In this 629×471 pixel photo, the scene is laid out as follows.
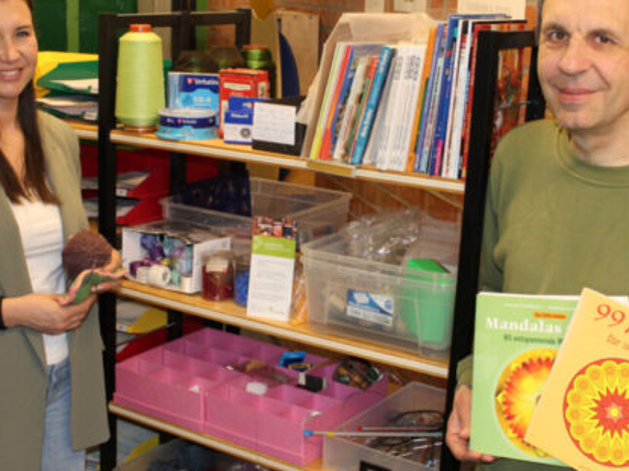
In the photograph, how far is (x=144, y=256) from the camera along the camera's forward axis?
2.45 metres

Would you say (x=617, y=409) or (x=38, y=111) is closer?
(x=617, y=409)

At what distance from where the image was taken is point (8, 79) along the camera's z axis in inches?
76.0

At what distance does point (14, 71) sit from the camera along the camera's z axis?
1.94 meters

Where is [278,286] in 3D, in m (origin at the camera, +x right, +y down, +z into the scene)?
(-0.09, 0.13, 2.20)

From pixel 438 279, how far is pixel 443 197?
759 mm

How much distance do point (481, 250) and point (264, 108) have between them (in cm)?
66

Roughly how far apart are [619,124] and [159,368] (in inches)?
65.5

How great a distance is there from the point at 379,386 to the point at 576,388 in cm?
112

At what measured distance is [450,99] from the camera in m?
1.89

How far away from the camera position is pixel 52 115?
2.35 meters

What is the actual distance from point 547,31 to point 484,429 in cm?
66

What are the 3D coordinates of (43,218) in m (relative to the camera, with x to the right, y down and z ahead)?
(-0.61, -0.04, 1.97)

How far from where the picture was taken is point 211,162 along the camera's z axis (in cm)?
284

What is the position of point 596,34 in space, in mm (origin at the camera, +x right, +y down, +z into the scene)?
(425, -304, 1327)

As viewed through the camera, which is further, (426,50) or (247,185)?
(247,185)

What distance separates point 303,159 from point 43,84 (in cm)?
96

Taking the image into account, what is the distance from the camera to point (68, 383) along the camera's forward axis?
208cm

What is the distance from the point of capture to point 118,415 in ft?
8.50

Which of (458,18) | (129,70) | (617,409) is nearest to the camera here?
(617,409)

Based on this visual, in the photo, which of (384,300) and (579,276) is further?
(384,300)

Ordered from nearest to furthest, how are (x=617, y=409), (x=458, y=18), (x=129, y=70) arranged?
1. (x=617, y=409)
2. (x=458, y=18)
3. (x=129, y=70)

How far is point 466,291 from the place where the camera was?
1855mm
